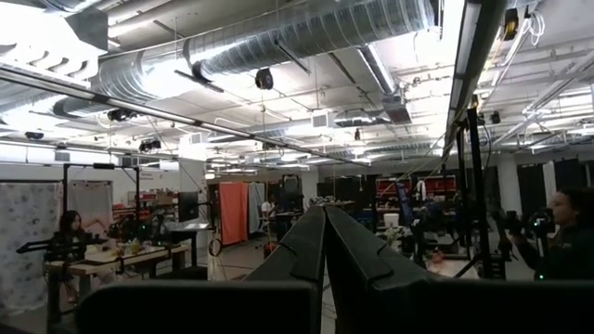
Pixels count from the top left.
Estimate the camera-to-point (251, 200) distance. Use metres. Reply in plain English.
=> The distance from the camera to point (251, 200) is 6.10 m.
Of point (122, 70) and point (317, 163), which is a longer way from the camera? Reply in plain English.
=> When point (122, 70) and point (317, 163) are compared by camera distance, the farther is point (317, 163).
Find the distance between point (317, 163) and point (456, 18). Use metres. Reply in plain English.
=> As the crow flies, point (317, 163) to point (456, 18) is 4.07 m.
